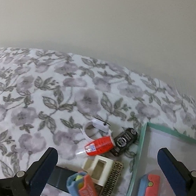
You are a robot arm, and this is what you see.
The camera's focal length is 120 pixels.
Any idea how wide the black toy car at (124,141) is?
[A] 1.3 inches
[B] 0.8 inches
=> A
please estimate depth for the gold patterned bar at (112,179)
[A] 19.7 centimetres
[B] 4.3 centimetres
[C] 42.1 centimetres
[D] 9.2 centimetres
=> A
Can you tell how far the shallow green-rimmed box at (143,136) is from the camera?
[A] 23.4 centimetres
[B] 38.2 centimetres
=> A
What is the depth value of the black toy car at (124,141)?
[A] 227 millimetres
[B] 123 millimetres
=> A
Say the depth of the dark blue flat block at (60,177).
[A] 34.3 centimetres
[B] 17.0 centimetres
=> B
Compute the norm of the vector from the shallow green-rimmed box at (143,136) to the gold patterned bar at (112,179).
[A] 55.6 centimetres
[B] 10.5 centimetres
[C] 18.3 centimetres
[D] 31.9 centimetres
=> B
